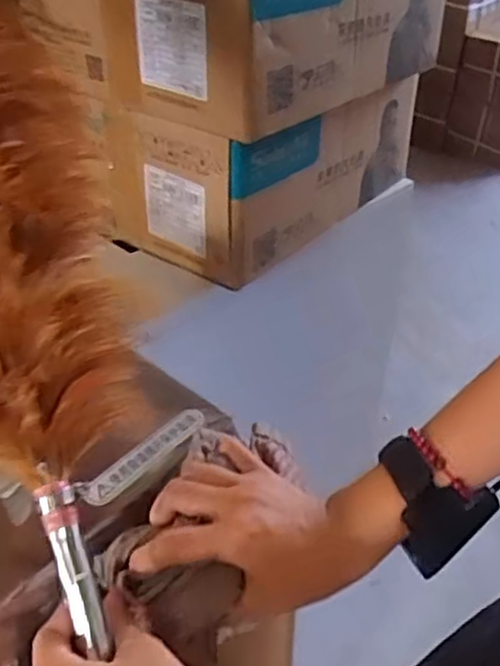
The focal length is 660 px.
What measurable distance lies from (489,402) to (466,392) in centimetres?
1.6

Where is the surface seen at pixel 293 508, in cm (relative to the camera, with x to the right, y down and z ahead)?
(2.7, 10.5, 41.7)

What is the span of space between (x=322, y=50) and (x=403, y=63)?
0.700ft

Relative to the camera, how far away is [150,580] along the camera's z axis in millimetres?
401

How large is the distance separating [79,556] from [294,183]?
562 mm

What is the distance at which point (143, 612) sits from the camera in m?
0.39

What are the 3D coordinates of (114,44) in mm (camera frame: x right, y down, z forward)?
(-159, -338, 748)

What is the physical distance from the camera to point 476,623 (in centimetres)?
51.4

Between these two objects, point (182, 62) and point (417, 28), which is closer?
point (182, 62)

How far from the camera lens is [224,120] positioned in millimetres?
689

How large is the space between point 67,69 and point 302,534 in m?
0.64

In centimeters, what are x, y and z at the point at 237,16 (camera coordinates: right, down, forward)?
(-1.3, -31.8, 62.6)

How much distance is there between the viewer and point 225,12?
62.3cm

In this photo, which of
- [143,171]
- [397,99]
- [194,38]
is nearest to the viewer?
[194,38]

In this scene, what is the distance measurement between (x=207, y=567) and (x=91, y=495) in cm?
10.9

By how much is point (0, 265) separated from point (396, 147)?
79.1cm

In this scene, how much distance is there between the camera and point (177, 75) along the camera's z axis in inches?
27.40

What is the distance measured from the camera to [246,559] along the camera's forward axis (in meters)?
0.40

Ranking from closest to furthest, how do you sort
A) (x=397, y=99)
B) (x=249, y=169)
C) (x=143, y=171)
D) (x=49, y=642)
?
(x=49, y=642) → (x=249, y=169) → (x=143, y=171) → (x=397, y=99)

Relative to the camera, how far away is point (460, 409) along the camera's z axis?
0.41 meters

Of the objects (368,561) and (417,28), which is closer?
(368,561)

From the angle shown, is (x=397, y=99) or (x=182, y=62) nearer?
(x=182, y=62)

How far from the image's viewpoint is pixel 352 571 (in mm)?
408
